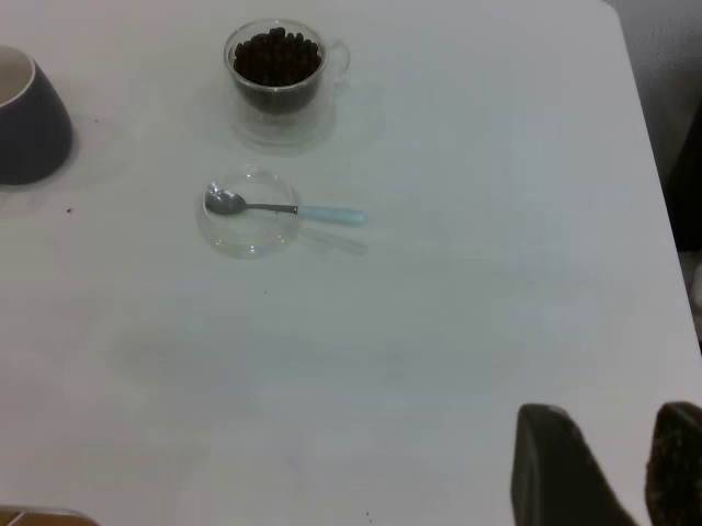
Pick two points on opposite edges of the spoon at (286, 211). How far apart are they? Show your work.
Real size ≈ 12.9 cm
Endpoints: (205, 196), (356, 225)
Size in pixels = √((356 − 205)² + (225 − 196)²) = 154 px
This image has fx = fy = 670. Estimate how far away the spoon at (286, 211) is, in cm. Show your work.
Distance from the camera = focal length × real size / size in pixels = 670 × 12.9 / 154 = 56.1 cm
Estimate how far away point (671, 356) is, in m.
0.504
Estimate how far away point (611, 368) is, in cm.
49.8
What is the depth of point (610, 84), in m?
0.655
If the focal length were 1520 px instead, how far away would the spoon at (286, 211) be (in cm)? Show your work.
Distance from the camera = focal length × real size / size in pixels = 1520 × 12.9 / 154 = 127.3 cm
